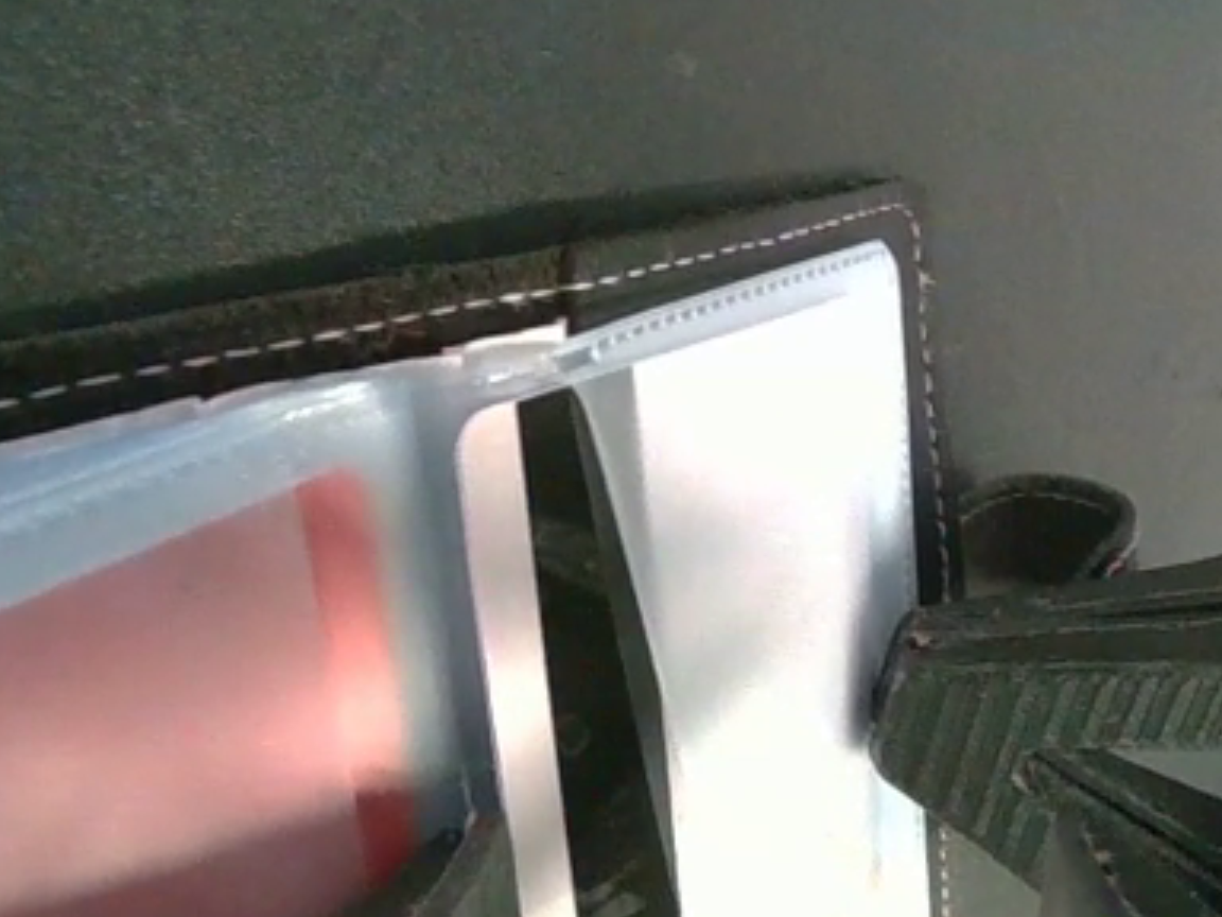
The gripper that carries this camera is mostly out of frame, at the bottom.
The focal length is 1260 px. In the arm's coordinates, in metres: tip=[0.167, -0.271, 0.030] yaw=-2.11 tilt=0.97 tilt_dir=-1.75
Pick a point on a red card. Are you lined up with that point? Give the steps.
Red card: at (74, 778)
Going straight down, the gripper lands at: (636, 843)
Gap right in the picture ~ -0.044 m
Gap up in the picture ~ 0.019 m
Picture right, in the arm's axes = (cos(yaw), sin(yaw)) = (cos(-2.11), sin(-2.11)) = (-0.513, -0.858)
Picture up, in the arm's axes = (-sin(yaw), cos(yaw)) = (0.858, -0.513)
Move = gap right * picture right + gap up * picture up = -0.044 * (-0.513, -0.858) + 0.019 * (0.858, -0.513) = (0.039, 0.028) m
Target = tip + move = (0.167, -0.271) + (0.039, 0.028) = (0.206, -0.243) m
Distance to move = sqrt(0.039**2 + 0.028**2) = 0.048 m
Lined up (within 0.02 m)? 0.048 >= 0.02, so no
